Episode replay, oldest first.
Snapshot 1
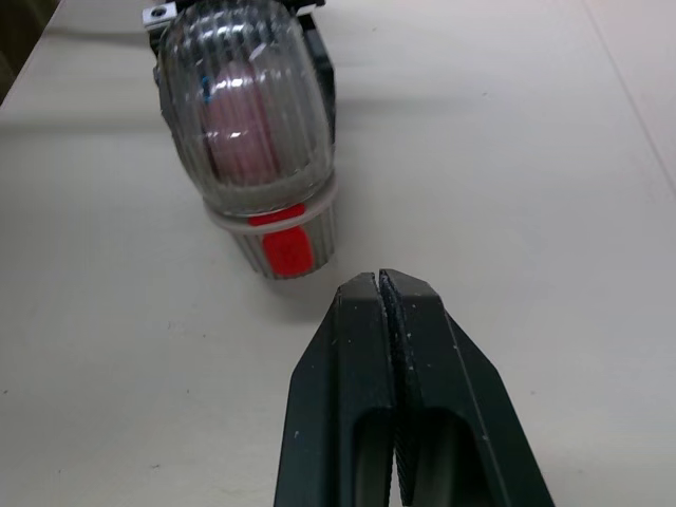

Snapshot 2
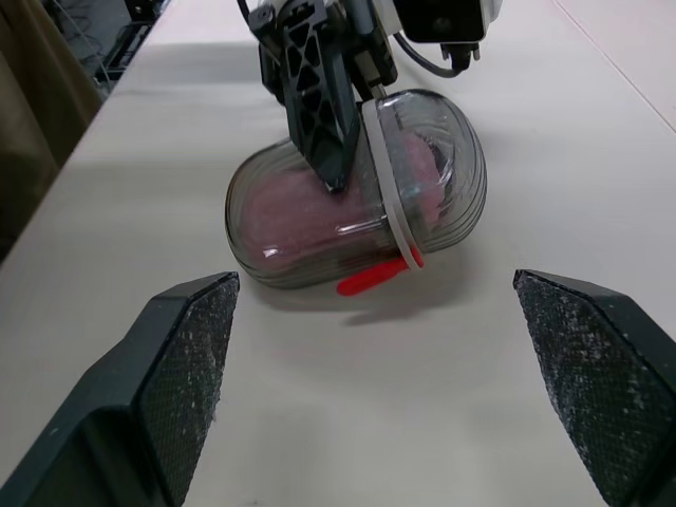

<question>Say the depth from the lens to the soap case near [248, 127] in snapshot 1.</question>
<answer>That's 11.9cm.</answer>
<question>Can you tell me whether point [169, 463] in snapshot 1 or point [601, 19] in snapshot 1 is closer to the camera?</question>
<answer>Point [169, 463] in snapshot 1 is closest.</answer>
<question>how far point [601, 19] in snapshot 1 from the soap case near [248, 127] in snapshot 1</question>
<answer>My estimate is 28.4cm.</answer>
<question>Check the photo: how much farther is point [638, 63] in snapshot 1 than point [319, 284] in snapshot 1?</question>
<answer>Point [638, 63] in snapshot 1 sits 7.2cm further back.</answer>
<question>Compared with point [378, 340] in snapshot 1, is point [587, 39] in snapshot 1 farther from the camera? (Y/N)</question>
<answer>Y</answer>
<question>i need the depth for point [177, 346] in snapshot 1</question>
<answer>17.2cm, roughly.</answer>
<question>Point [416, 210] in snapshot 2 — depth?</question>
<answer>Approximately 15.4cm.</answer>
